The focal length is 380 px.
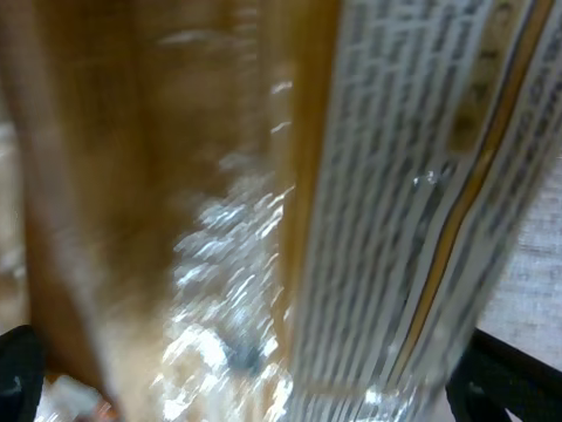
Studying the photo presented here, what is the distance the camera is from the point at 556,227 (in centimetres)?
8.6

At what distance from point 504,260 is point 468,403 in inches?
1.35

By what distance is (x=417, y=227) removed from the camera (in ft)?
0.29

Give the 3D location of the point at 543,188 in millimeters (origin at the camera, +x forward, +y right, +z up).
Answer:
(83, 55, 5)

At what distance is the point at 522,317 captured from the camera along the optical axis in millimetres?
100

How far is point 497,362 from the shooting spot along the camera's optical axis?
7.0 cm

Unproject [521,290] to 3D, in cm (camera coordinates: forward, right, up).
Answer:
(9.6, 5.9, -1.9)

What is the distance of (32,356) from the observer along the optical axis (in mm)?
78

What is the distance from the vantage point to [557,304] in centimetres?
9.7

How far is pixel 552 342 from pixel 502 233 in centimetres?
4.0

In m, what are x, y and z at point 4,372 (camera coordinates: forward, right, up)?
(0.070, -0.054, -0.031)

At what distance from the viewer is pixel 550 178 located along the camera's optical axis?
0.267ft

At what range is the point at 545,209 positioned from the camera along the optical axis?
0.09m

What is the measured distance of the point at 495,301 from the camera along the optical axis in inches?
3.89
